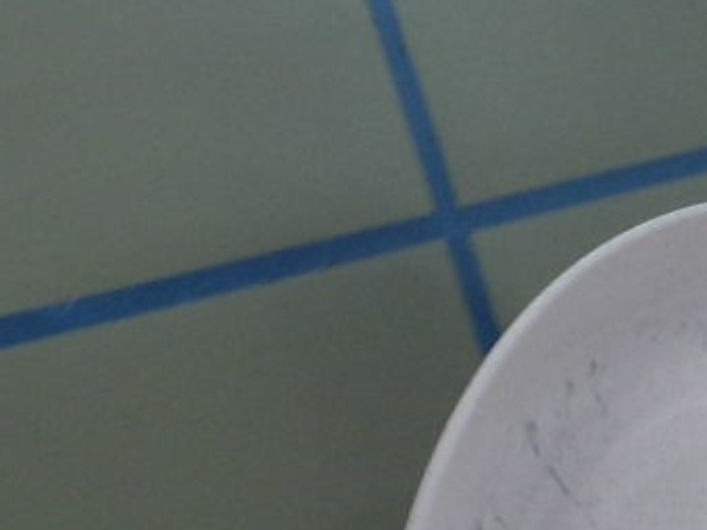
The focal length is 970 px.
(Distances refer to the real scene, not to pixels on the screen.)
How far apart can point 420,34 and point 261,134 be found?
0.252 feet

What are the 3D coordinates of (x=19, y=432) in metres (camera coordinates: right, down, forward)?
(-0.099, 0.050, 0.285)

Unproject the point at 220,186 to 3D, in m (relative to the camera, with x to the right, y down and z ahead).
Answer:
(-0.045, -0.026, 0.326)

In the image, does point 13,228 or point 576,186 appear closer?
point 13,228

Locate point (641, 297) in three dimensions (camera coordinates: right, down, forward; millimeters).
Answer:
(64, 7, 220)

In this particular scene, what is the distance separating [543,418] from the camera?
0.210m

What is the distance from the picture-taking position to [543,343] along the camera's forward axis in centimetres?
20.5

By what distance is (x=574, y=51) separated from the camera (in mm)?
382

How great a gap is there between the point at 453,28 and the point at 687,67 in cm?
10.0

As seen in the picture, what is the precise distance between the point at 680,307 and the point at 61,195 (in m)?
0.192

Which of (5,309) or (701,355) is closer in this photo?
(701,355)

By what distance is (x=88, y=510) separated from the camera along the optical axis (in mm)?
284

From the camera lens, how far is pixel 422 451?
31.7cm

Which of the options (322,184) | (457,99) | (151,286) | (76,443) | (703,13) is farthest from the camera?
(703,13)

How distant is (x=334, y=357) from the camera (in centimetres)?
31.8

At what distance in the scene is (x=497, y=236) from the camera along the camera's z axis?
348 mm

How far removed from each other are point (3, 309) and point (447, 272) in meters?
0.147

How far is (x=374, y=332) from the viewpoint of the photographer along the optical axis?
32.5 centimetres

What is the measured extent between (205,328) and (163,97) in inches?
3.26

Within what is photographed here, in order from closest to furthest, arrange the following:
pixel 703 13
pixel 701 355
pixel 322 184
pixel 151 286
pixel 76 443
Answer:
pixel 701 355 < pixel 76 443 < pixel 151 286 < pixel 322 184 < pixel 703 13

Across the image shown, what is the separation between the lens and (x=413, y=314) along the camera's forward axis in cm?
33.0

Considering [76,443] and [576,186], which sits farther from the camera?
[576,186]

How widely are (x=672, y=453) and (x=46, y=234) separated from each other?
19.5 cm
